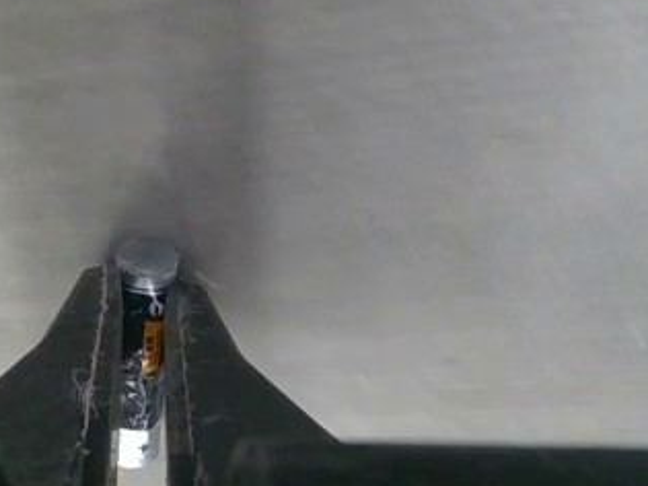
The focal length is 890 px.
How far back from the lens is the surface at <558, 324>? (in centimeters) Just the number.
15.5
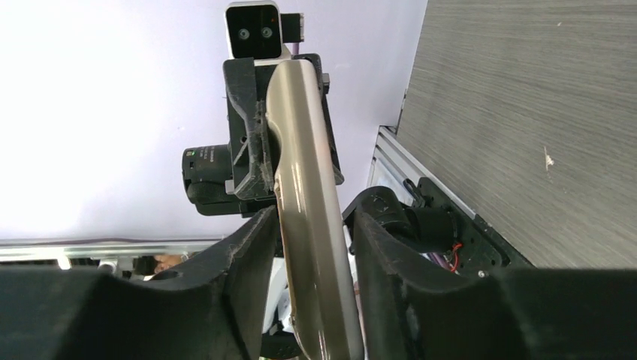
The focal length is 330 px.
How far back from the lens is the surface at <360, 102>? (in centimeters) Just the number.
66.0
